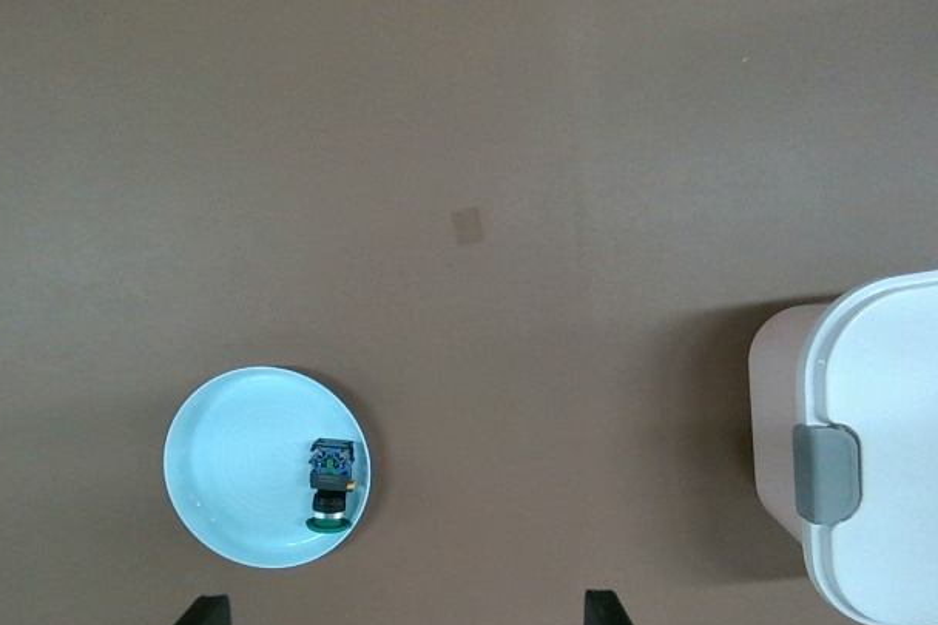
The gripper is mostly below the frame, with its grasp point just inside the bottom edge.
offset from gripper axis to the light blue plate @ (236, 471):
0.185 meters to the left; 0.058 meters down.
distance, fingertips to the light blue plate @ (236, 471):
0.426 meters.
